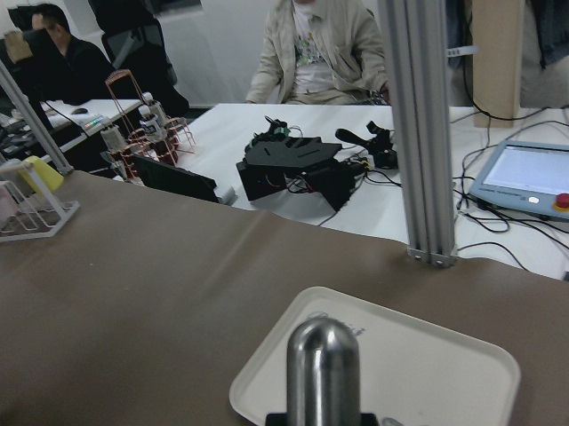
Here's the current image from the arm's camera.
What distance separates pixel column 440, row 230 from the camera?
583 mm

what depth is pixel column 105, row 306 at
761 mm

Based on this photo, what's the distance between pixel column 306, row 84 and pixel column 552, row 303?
1639 mm

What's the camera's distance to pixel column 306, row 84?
1974 mm

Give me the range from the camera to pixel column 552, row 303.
528 mm

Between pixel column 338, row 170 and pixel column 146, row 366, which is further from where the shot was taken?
Pixel column 338, row 170

